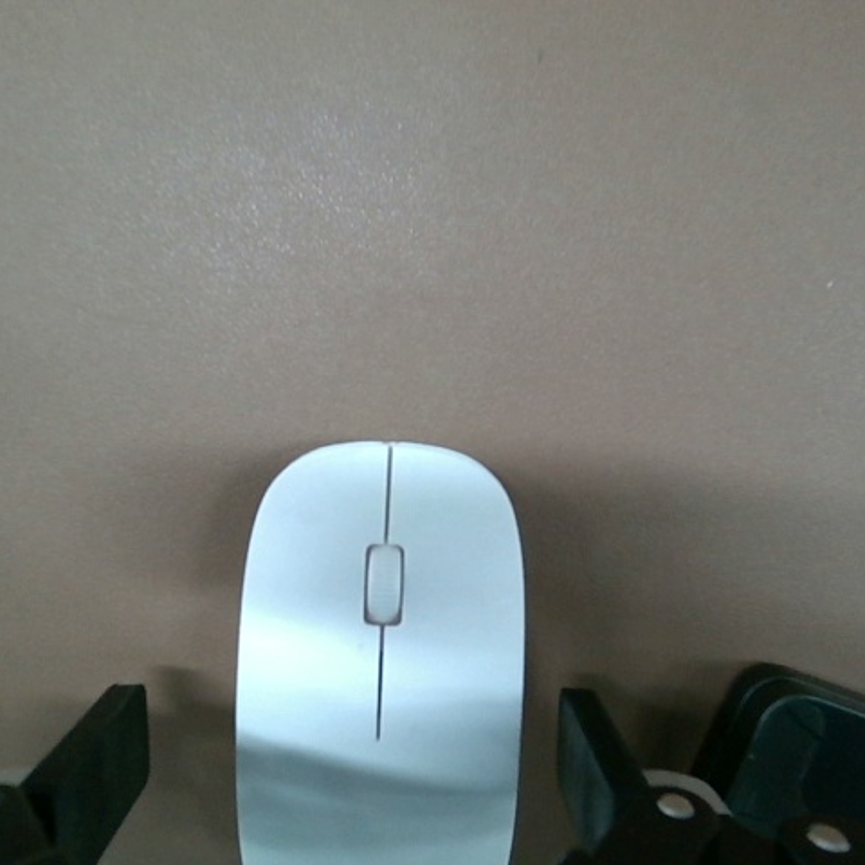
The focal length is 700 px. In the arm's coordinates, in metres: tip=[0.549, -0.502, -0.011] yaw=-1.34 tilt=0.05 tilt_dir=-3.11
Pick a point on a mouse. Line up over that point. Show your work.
Mouse: at (379, 631)
Going straight down, the gripper lands at: (354, 704)
Gap right in the picture: about 0.006 m
Gap up in the picture: about 0.026 m
Picture right, in the arm's axes = (cos(yaw), sin(yaw)) = (cos(-1.34), sin(-1.34)) = (0.229, -0.973)
Picture up, in the arm's axes = (-sin(yaw), cos(yaw)) = (0.973, 0.229)
Move = gap right * picture right + gap up * picture up = 0.006 * (0.229, -0.973) + 0.026 * (0.973, 0.229) = (0.027, 0.000) m
New position = tip + move = (0.549, -0.502) + (0.027, 0.000) = (0.576, -0.502) m
Length of the move = sqrt(0.027^2 + 0.000^2) = 0.027 m
Lined up to begin with (within 0.02 m)? 0.027 >= 0.02, so no
